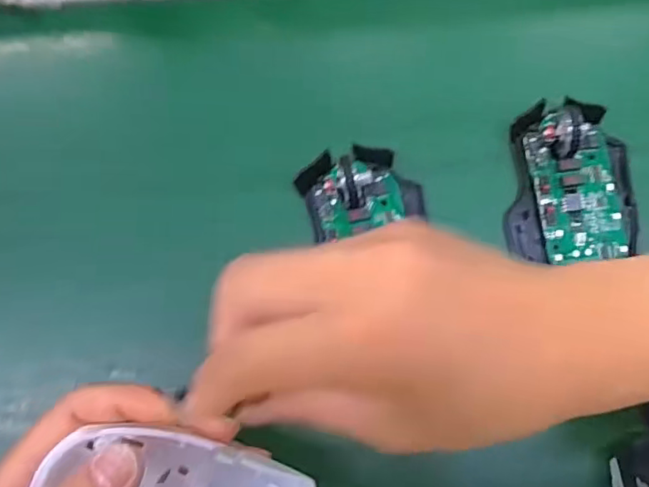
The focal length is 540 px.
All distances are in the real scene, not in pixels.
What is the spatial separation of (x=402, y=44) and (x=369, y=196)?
1.005 ft

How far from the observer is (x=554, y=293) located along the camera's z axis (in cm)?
15.7

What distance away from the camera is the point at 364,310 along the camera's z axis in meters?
0.136

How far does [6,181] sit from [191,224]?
161 millimetres

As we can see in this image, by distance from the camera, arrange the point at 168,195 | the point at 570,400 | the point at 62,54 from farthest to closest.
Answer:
1. the point at 168,195
2. the point at 62,54
3. the point at 570,400

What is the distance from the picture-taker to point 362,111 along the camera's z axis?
565mm

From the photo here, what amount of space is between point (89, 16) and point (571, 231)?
0.334 metres

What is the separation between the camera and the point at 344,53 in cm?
52.4

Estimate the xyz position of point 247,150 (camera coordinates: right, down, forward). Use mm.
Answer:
(-66, -85, 527)

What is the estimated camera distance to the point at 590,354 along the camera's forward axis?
0.498 ft

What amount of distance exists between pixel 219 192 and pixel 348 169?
0.269 m

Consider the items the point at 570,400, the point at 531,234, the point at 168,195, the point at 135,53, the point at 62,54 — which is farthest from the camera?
the point at 168,195

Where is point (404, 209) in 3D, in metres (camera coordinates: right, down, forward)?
(0.047, -0.018, 0.305)

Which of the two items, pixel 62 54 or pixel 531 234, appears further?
pixel 62 54

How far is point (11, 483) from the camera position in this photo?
0.210 m

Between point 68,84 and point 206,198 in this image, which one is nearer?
point 68,84

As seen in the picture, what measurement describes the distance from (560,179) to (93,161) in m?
0.338

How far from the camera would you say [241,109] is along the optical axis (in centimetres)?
50.6

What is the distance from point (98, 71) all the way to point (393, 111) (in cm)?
29.0

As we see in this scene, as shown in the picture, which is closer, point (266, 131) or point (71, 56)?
point (71, 56)

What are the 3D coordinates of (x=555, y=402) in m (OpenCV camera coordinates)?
(0.069, 0.047, 0.152)

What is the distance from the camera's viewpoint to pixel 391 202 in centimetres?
30.5

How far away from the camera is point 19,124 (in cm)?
38.2
